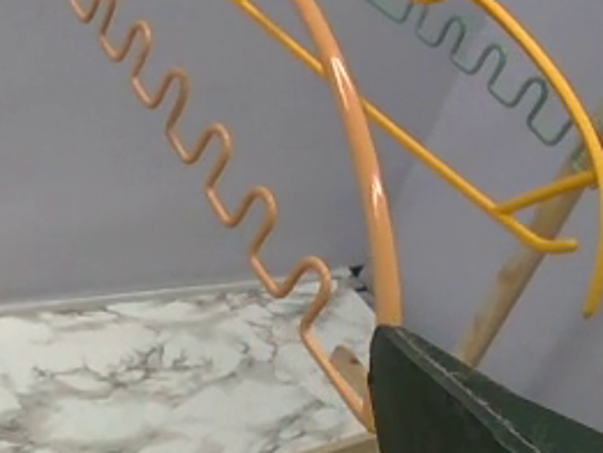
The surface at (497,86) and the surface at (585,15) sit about 130 mm from each other.
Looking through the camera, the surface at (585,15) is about 991 mm away.
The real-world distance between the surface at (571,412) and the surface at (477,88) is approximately 380 mm.
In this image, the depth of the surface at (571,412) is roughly 1031 mm.
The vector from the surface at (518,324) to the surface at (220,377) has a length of 355 mm.
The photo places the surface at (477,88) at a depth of 1107 mm.
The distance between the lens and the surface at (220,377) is 958 mm.
